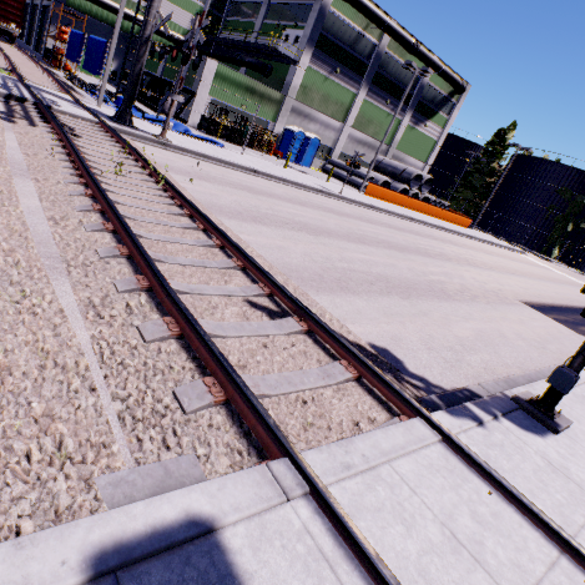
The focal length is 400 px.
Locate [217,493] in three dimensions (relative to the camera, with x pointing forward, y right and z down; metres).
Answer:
(2.81, -0.52, 1.36)

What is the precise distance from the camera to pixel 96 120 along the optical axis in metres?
14.4

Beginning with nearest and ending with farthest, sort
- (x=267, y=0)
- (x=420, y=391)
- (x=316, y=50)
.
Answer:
(x=420, y=391) → (x=316, y=50) → (x=267, y=0)

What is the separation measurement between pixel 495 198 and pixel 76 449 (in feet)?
234

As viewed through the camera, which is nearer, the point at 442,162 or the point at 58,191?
the point at 58,191

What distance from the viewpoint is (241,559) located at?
252 cm

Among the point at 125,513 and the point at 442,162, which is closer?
the point at 125,513

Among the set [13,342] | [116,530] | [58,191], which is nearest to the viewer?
[116,530]

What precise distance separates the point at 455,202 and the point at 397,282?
62.4 metres

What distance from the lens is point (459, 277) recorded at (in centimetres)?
1619

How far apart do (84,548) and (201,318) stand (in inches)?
122

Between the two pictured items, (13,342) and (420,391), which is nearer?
(13,342)

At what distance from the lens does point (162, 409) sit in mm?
3561

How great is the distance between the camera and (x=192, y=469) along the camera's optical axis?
315 centimetres

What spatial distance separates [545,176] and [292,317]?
213ft

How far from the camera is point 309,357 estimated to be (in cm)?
538

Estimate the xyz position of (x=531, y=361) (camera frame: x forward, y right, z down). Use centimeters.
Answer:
(978, 551, 154)

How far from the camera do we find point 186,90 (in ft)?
96.1

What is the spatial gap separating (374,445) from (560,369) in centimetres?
366

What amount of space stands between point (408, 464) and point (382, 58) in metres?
42.4

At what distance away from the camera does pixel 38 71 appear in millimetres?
21548

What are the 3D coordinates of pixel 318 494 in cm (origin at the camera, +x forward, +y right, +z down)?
(313, 18, 150)

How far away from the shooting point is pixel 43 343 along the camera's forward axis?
143 inches
